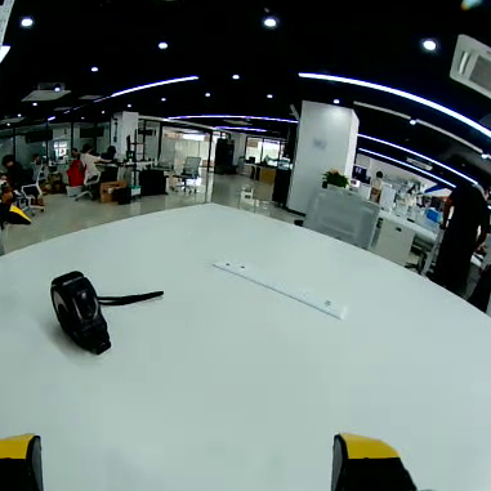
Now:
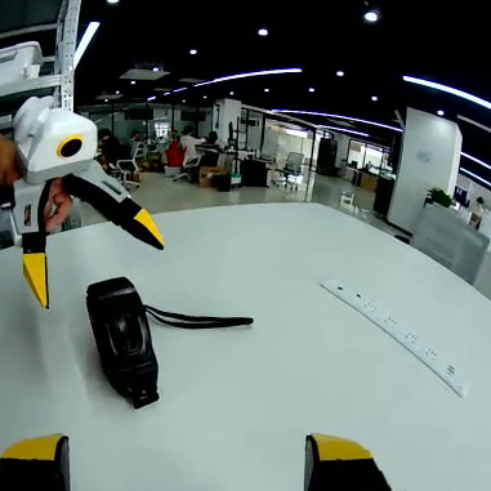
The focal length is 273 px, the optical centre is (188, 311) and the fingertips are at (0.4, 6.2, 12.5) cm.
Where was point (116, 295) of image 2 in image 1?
[74, 281]
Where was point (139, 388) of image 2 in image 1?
[98, 339]
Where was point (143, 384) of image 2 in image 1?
[100, 335]
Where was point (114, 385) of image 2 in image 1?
[78, 343]
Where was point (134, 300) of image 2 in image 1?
[86, 282]
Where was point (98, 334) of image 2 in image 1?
[65, 308]
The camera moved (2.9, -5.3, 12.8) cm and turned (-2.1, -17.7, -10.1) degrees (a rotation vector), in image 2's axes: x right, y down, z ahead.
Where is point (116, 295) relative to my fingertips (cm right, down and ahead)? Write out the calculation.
Match in image 1: (74, 281)
Lens distortion: too large to triangulate
Estimated depth ≈ 21.2 cm
Right of the camera = (x − centre x) × depth / focal length = (116 − 188) × 21.2 / 273 = -5.6 cm
Down from the camera = (y − centre y) × depth / focal length = (295 − 311) × 21.2 / 273 = -1.2 cm
From the fingertips = (right, down, depth) − fingertips = (-5.6, -1.2, 21.2) − (0.4, 6.2, 12.5) = (-6.0, -7.4, 8.7) cm
Between the fingers? no
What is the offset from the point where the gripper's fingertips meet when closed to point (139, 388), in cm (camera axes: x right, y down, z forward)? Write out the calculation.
Match in image 1: (98, 339)
Lens distortion: small
With the camera's turn undone = (98, 339) rotated by (2.1, 17.7, 10.1) degrees = (183, 320)
Parallax in y = 320 − 388 = -68 px
Pixels from centre = 320 − 311 = 9 px
Depth = (focal length × move down − pixels from centre × move ahead) / parallax = (273 × (-5.3) − 9 × 12.8) / (-68) = (-1446.9 − 115.2) / (-68) = -1562.1 / (-68) = 23.0 cm
Right of the camera ≈ -4.3 cm
Down from the camera ≈ 6.8 cm
From the fingertips = (right, down, depth) − fingertips = (-4.3, 6.8, 23.0) − (0.4, 6.2, 12.5) = (-4.7, 0.6, 10.5) cm
Between the fingers? no
